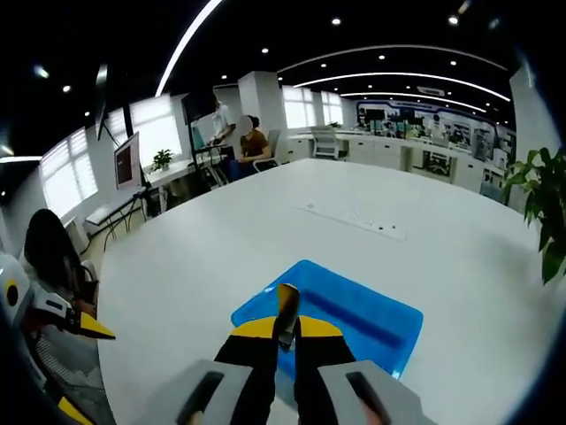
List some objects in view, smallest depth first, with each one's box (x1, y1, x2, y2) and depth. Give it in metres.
blue plastic tray: [232, 260, 423, 379]; 0.179 m
computer monitor: [181, 89, 216, 126]; 1.453 m
white desk: [146, 155, 220, 213]; 1.707 m
office chair: [252, 130, 281, 173]; 2.107 m
green potted plant: [153, 150, 172, 171]; 2.437 m
office chair: [312, 128, 340, 159]; 2.613 m
computer monitor: [400, 108, 415, 120]; 3.268 m
computer monitor: [408, 117, 424, 126]; 3.276 m
computer monitor: [364, 109, 385, 123]; 3.854 m

